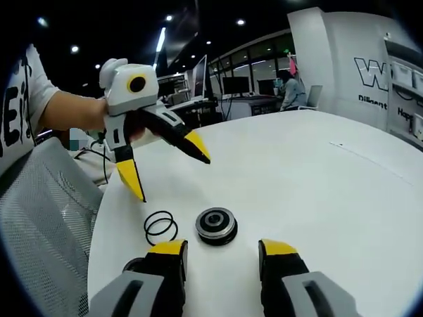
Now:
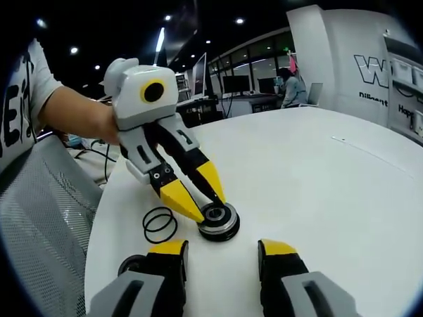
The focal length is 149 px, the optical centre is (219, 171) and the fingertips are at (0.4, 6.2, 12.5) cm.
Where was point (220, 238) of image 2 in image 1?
[219, 242]
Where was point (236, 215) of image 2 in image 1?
[234, 220]
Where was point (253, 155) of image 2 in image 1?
[252, 160]
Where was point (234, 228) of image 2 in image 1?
[232, 232]
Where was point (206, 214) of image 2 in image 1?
[205, 219]
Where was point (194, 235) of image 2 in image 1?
[194, 238]
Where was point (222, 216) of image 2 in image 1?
[221, 221]
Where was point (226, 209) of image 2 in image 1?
[224, 214]
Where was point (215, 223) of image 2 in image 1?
[213, 228]
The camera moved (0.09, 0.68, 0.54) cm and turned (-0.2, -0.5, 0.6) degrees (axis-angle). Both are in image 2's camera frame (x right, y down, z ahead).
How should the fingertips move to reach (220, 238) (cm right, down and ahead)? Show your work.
Match in image 1: (219, 242)
Lens distortion: small
With the camera's turn undone = (219, 242) rotated by (0.2, 0.5, -0.6) degrees = (221, 241)
Parallax in y = 241 - 238 = 3 px, too small to triangulate
Depth ≈ 13.2 cm
Right of the camera ≈ 0.2 cm
Down from the camera ≈ 6.4 cm
From the fingertips = (right, down, depth) - fingertips = (0.2, 6.4, 13.2) - (0.4, 6.2, 12.5) = (-0.2, 0.2, 0.7) cm
Between the fingers? maybe
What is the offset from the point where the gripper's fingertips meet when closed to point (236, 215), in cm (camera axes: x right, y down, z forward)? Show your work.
Match in image 1: (234, 220)
Lens distortion: small
With the camera's turn undone = (234, 220) rotated by (0.2, 0.5, -0.6) degrees = (236, 219)
Parallax in y = 219 - 215 = 4 px, too small to triangulate
Depth ≈ 14.0 cm
Right of the camera ≈ 1.7 cm
Down from the camera ≈ 4.3 cm
From the fingertips = (right, down, depth) - fingertips = (1.7, 4.3, 14.0) - (0.4, 6.2, 12.5) = (1.3, -1.9, 1.5) cm
Between the fingers? no
